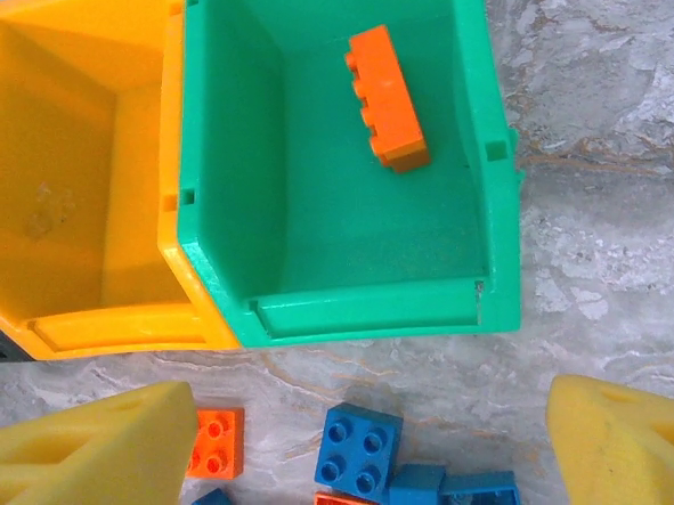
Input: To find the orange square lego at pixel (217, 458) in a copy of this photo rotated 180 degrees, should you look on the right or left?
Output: Right
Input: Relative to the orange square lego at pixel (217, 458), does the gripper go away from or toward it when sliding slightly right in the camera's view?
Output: Away from
